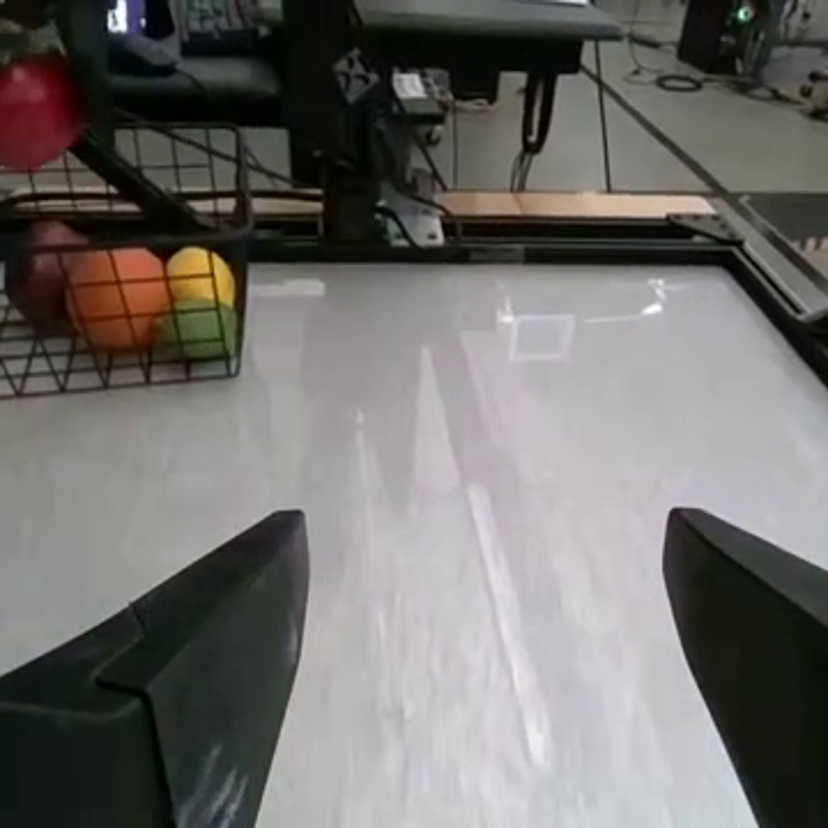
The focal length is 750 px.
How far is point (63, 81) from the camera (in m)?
0.36
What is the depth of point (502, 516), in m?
0.46
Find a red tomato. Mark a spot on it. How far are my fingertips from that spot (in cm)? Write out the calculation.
Where the fingertips would meet: pixel (494, 543), depth ≈ 10.9 cm
Red tomato: pixel (8, 102), depth ≈ 34.2 cm
Forward = object depth − fingertip depth = 34.2 − 10.9 = 23.3 cm
Right of the fingertips ≈ -20.2 cm
Down from the fingertips ≈ -16.4 cm
Straight-line distance = √(forward² + right² + down²) = √(23.3² + (-20.2)² + (-16.4)²) = 34.9 cm
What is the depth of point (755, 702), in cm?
8.3
